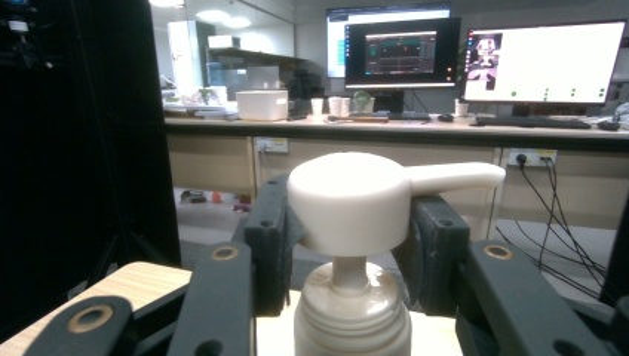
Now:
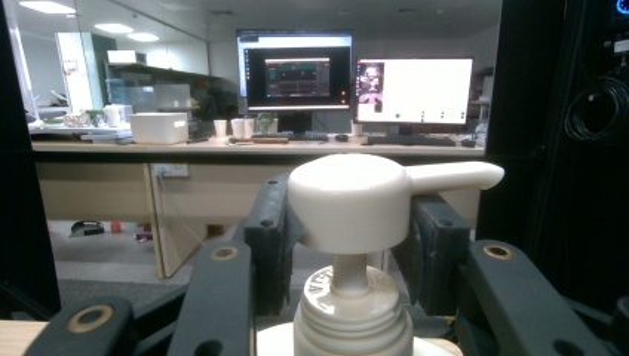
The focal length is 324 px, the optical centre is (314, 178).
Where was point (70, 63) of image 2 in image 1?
[178, 49]
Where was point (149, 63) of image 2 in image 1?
[242, 46]
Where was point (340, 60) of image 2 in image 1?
[448, 32]
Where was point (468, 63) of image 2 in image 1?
[618, 27]
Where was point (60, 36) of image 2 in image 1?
[170, 25]
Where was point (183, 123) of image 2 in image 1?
[284, 101]
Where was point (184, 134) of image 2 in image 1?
[285, 111]
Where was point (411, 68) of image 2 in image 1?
[536, 39]
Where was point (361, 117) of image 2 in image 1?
[468, 96]
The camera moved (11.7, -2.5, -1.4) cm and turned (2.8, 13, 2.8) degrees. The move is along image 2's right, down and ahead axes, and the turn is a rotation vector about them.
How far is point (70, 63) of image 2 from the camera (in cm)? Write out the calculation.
Match in image 1: (178, 49)
Lens distortion: small
Corrected for the turn = (178, 49) rotated by (-2.8, -13, -2.8) degrees = (78, 60)
Parallax in x = 78 - 70 = 8 px, too small to triangulate
Estimated depth ~ 416.8 cm
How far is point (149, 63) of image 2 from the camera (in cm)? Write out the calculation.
Match in image 1: (242, 46)
Lens distortion: small
Corrected for the turn = (242, 46) rotated by (-2.8, -13, -2.8) degrees = (155, 60)
Parallax in x = 155 - 149 = 6 px, too small to triangulate
Estimated depth ~ 449.8 cm
